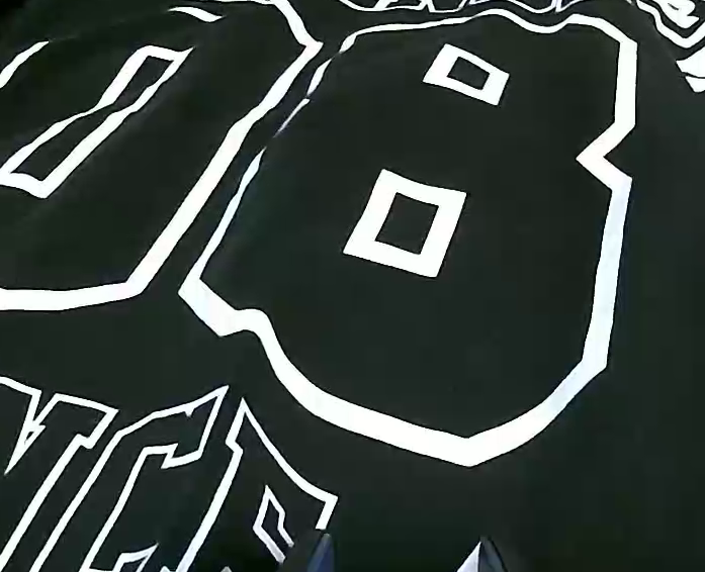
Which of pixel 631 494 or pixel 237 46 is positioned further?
pixel 237 46

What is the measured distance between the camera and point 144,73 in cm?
27.8

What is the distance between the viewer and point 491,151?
22.2cm

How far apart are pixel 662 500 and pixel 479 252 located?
8.3 centimetres

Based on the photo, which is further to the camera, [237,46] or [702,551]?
[237,46]

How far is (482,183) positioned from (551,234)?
0.090ft

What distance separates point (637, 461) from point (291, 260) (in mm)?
99

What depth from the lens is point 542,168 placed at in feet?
0.705

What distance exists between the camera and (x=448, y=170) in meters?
0.216

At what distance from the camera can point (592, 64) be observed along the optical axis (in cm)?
25.3

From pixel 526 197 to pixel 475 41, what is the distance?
93mm

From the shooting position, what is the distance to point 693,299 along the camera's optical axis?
6.93 inches

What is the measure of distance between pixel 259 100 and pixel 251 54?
35mm

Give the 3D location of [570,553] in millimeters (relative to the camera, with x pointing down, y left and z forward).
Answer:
(48, -39, 124)

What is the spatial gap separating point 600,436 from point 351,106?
0.135 m

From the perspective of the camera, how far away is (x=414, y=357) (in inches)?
6.73

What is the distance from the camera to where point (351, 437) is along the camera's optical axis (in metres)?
0.156

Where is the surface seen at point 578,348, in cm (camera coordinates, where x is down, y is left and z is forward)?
(1.4, -5.3, 17.0)

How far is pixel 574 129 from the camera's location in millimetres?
226

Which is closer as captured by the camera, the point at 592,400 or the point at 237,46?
the point at 592,400

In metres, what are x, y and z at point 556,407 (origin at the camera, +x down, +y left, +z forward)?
(0.026, -0.045, 0.159)
